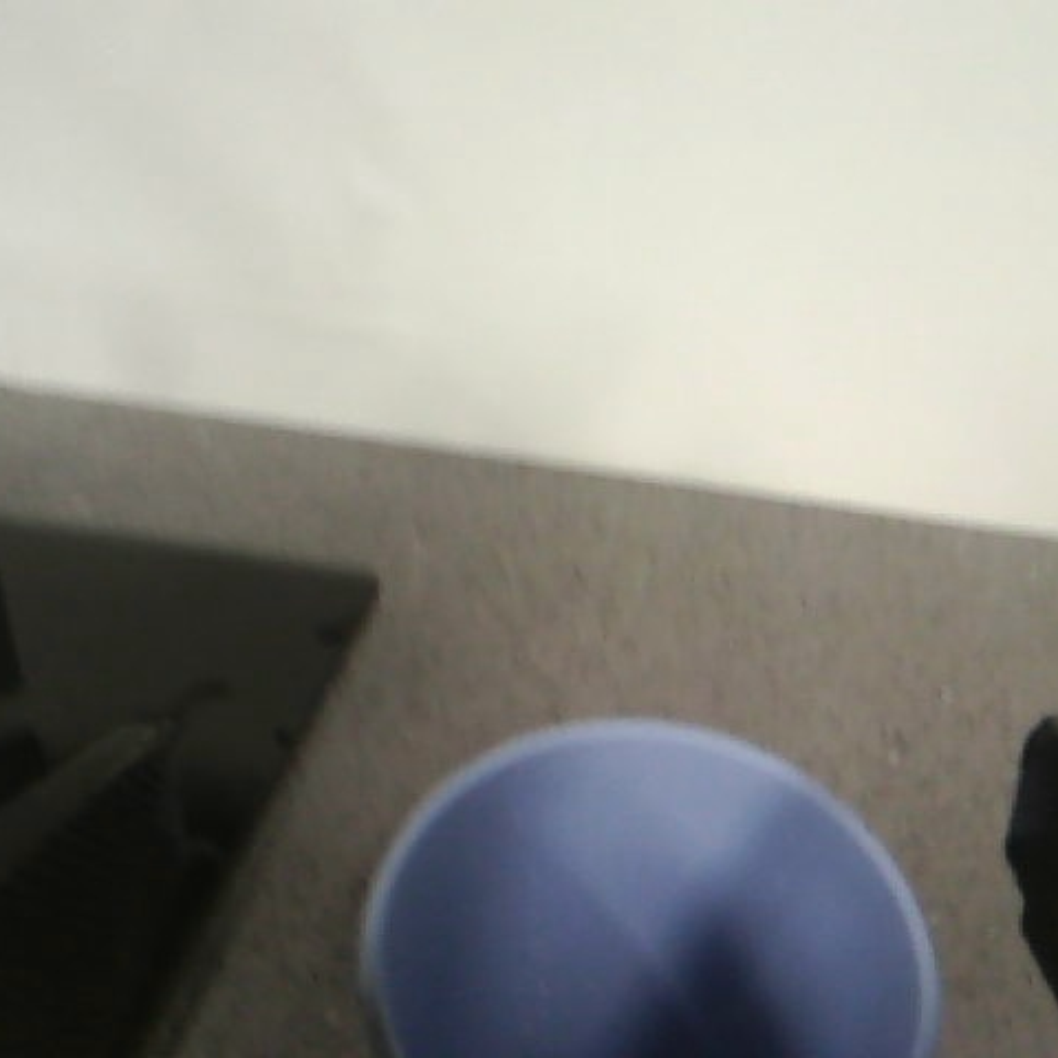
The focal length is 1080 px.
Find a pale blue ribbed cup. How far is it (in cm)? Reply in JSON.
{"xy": [622, 887], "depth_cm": 19.9}
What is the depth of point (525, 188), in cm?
42.0
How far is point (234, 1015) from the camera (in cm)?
25.3
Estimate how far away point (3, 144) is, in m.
0.43
